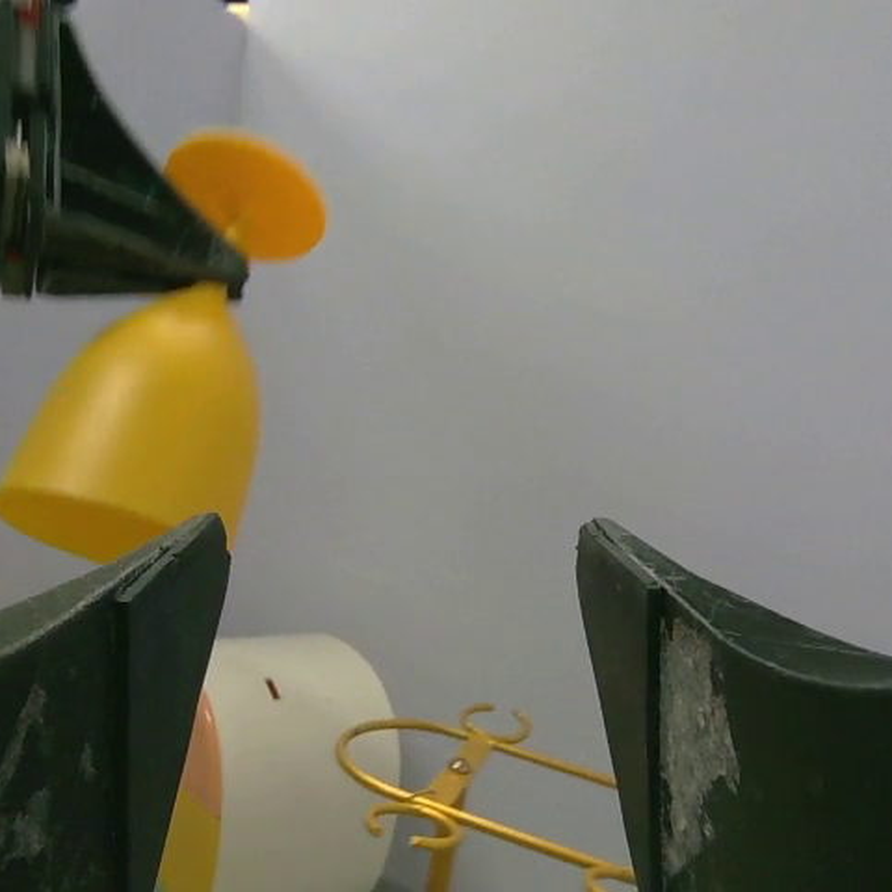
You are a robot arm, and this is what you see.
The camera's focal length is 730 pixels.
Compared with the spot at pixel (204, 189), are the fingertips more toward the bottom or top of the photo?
bottom
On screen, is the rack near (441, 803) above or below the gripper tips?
below
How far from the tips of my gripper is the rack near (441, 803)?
~172 millimeters
